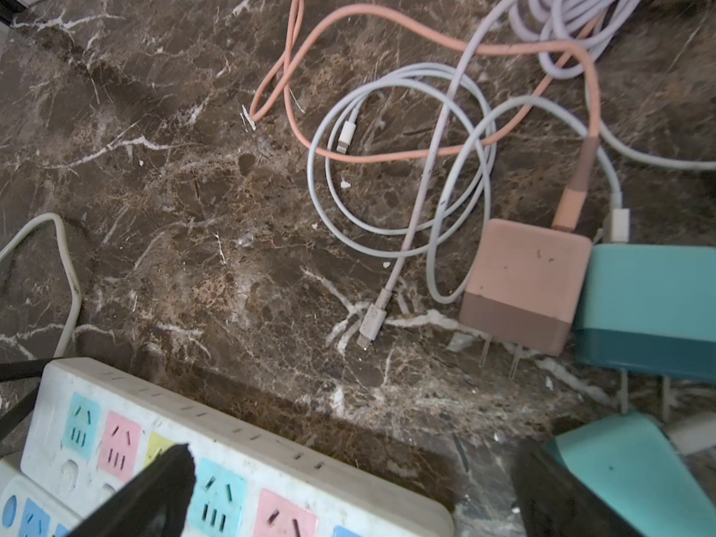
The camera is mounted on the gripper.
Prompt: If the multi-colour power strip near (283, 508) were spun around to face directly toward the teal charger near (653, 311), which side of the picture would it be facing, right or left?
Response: right

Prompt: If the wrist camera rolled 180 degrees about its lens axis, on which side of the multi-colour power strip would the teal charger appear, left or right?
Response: left

